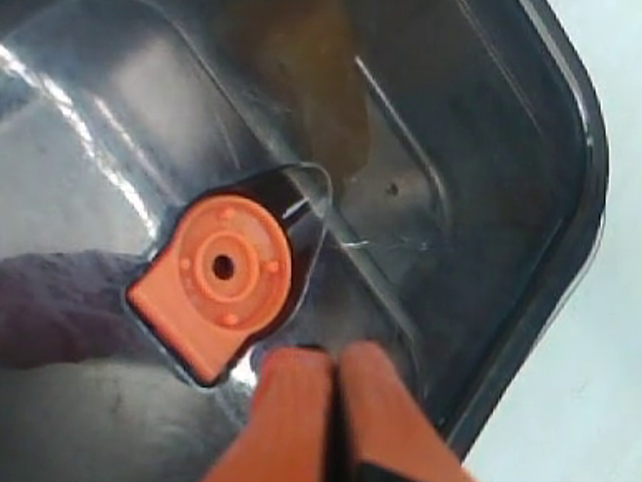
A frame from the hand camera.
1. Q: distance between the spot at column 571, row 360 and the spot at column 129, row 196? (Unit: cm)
approximately 19.1 cm
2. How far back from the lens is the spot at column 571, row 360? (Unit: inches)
approximately 13.0 in
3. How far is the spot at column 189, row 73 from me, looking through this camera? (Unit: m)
approximately 0.250 m
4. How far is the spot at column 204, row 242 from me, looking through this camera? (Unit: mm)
approximately 173 mm
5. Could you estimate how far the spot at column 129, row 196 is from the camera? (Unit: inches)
approximately 9.3 in
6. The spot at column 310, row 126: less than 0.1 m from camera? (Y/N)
N
